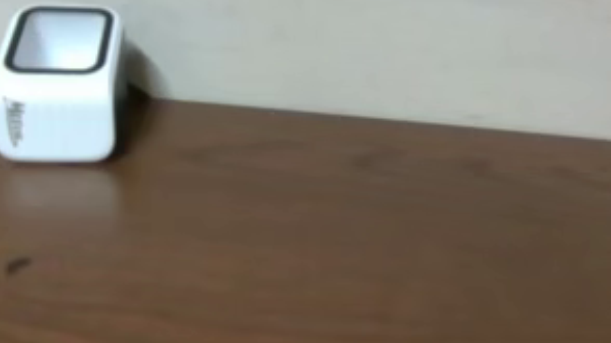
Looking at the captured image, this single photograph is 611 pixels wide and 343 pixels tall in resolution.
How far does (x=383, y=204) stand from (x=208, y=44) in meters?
0.231

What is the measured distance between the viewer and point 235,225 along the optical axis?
450 millimetres

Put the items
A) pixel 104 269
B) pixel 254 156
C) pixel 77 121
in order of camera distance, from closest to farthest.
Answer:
1. pixel 104 269
2. pixel 77 121
3. pixel 254 156

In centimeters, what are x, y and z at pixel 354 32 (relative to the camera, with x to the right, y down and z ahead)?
(4.3, -11.9, 58.4)

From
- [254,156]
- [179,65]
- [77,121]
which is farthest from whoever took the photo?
[179,65]

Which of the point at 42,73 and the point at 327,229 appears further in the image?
the point at 42,73

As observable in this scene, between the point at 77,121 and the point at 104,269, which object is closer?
the point at 104,269

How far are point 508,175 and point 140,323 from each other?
312 mm

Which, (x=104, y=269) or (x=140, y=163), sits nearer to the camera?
(x=104, y=269)

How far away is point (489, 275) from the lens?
1.351 ft

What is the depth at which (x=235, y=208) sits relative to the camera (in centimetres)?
46.9

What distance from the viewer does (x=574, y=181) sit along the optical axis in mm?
528

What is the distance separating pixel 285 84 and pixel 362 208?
182mm

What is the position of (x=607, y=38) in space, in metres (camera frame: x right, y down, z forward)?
(0.254, -0.111, 0.560)

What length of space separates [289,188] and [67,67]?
0.189m

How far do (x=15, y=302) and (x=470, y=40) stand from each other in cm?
40.6

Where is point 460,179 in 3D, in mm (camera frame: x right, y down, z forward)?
(121, 7, 523)

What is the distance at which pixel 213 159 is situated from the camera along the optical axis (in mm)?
532

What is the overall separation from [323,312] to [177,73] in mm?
323

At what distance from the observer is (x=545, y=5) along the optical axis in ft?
1.819

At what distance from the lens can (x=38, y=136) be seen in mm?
500

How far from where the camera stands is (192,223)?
45.1 centimetres

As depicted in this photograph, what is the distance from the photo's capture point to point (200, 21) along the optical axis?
0.598 m
